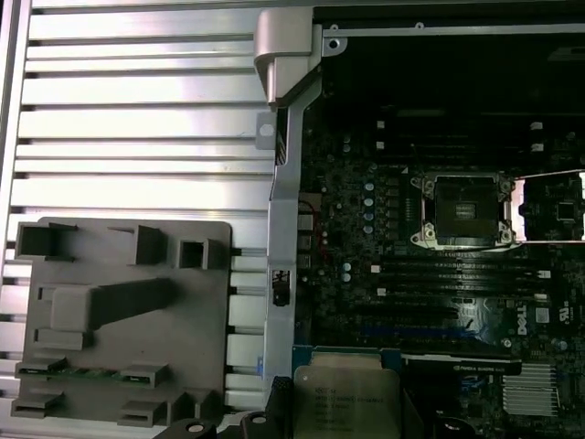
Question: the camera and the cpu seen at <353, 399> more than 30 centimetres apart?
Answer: No

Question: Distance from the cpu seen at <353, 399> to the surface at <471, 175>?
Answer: Around 26.0 centimetres

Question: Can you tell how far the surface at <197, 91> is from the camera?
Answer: Around 37.5 centimetres

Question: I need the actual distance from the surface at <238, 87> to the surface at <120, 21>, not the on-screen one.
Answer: Around 15.0 centimetres

